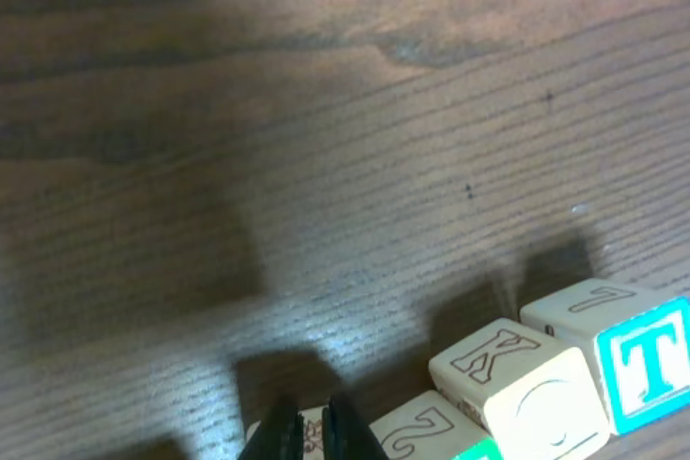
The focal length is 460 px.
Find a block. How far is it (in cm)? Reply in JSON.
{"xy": [627, 322], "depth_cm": 11.6}
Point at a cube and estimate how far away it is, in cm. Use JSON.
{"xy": [442, 452], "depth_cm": 11.3}
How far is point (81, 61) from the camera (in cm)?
11.0
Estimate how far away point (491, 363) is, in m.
0.122
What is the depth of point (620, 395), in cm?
11.8
